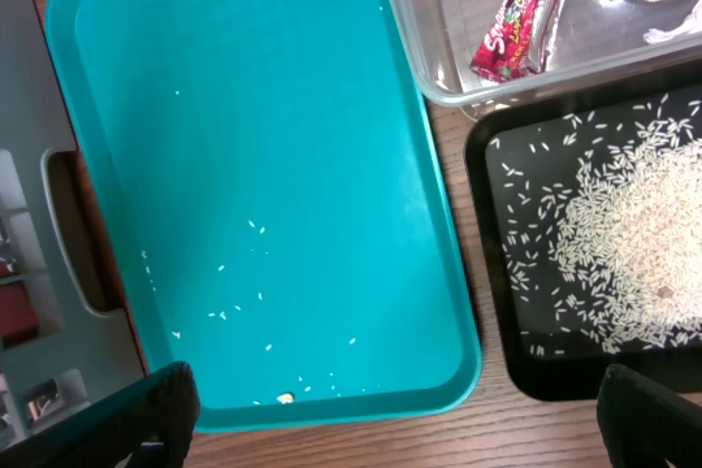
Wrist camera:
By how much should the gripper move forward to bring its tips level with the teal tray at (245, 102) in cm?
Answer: 27.3 centimetres
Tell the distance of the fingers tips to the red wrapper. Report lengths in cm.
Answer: 24.1 centimetres
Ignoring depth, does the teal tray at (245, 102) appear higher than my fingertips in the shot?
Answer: Yes
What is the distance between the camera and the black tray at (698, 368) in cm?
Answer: 26.7 centimetres
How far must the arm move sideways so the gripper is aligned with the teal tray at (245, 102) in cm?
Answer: Left by 12.1 centimetres
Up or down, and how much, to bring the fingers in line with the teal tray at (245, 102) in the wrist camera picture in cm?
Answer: Up by 2.7 centimetres
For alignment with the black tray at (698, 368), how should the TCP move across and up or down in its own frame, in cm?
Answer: Right by 19.3 centimetres / down by 11.9 centimetres
